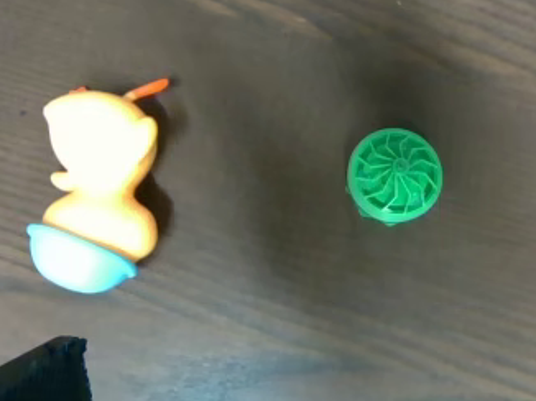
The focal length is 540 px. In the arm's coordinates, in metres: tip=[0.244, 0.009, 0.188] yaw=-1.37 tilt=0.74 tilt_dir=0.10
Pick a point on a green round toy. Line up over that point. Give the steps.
Green round toy: pixel (395, 166)
Going straight down, the gripper lands at: (297, 344)
Gap right in the image ≈ 0.048 m
Gap up in the image ≈ 0.092 m
Image right, in the arm's axes = (cos(yaw), sin(yaw)) = (cos(-1.37), sin(-1.37)) = (0.199, -0.980)
Image up, in the arm's axes = (-sin(yaw), cos(yaw)) = (0.980, 0.199)
Move = gap right × image right + gap up × image up = 0.048 × (0.199, -0.980) + 0.092 × (0.980, 0.199) = (0.100, -0.029) m
Target = tip + move = (0.244, 0.009) + (0.100, -0.029) = (0.344, -0.020) m
Length of the move = √(0.100² + (-0.029)²) = 0.104 m
Lined up to begin with (within 0.02 m)? 0.104 ≥ 0.02, so no
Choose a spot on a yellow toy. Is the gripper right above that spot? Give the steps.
Yellow toy: pixel (92, 237)
Going straight down, the gripper lands at: (297, 344)
Gap right in the image ≈ -0.099 m
Gap up in the image ≈ 0.049 m
Image right, in the arm's axes = (cos(yaw), sin(yaw)) = (cos(-1.37), sin(-1.37)) = (0.199, -0.980)
Image up, in the arm's axes = (-sin(yaw), cos(yaw)) = (0.980, 0.199)
Move = gap right × image right + gap up × image up = -0.099 × (0.199, -0.980) + 0.049 × (0.980, 0.199) = (0.028, 0.107) m
Target = tip + move = (0.244, 0.009) + (0.028, 0.107) = (0.272, 0.116) m
Length of the move = √(0.028² + 0.107²) = 0.111 m
Lined up (within 0.02 m)? 0.111 ≥ 0.02, so no
